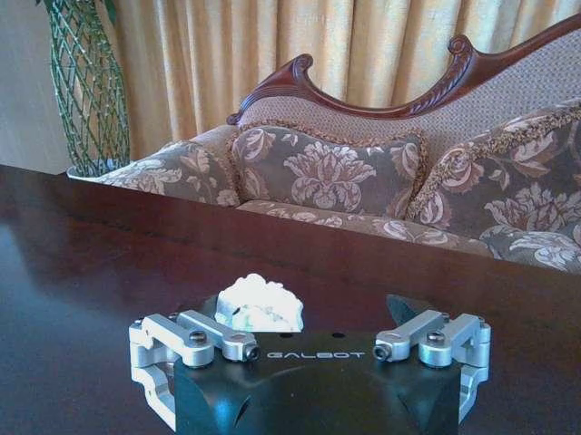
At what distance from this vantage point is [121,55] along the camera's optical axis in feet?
7.305

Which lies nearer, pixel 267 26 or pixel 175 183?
pixel 175 183

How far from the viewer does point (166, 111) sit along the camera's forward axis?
2307mm

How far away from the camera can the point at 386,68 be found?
5.854ft

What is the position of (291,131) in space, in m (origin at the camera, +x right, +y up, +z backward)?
(0.020, 0.322, -1.298)

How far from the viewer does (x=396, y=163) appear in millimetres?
1210

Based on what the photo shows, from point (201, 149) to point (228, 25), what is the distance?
3.541 ft

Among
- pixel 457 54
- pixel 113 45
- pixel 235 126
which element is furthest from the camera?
pixel 113 45

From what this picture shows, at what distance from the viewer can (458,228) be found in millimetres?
1107

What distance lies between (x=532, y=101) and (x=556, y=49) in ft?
0.565

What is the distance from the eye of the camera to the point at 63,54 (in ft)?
5.153

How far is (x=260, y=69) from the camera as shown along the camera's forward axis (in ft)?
6.620

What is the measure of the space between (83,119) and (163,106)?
621 millimetres

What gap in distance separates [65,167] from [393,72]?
2.227 metres

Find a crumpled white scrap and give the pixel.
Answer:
(260,306)

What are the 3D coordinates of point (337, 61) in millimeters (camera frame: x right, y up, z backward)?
(262, 819, -1821)

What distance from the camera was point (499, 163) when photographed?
105.1 cm

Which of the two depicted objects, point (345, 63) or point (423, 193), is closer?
point (423, 193)
